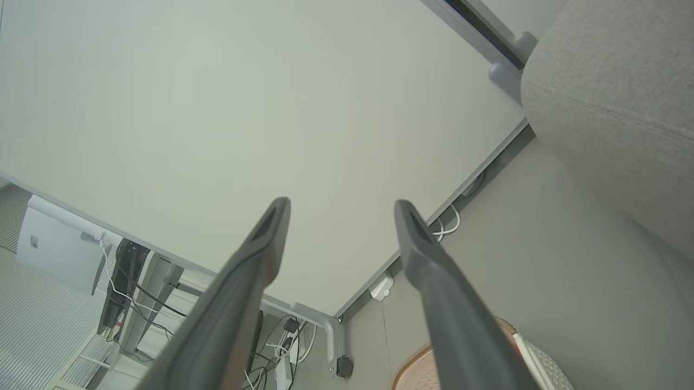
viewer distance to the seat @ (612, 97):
9 inches
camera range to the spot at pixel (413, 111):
26 inches
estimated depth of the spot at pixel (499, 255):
25 inches
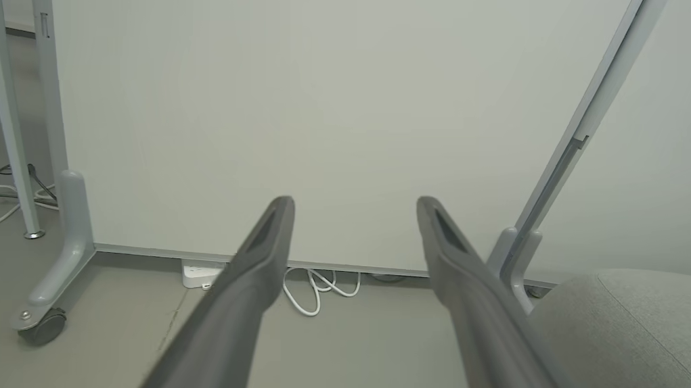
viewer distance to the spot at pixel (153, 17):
20 inches
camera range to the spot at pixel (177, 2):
20 inches
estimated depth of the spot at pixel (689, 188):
32 inches
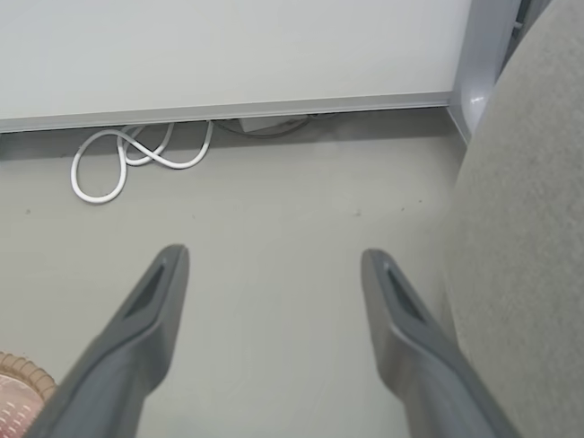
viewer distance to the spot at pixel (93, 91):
22 inches
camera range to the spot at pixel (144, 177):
24 inches
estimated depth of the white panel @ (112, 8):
19 inches
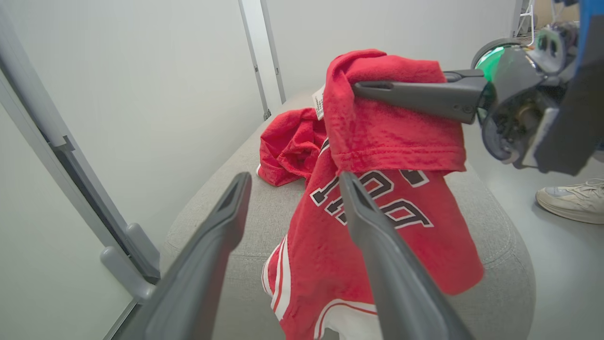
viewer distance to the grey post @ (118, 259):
22 inches
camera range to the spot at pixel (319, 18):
44 inches
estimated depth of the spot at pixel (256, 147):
23 inches
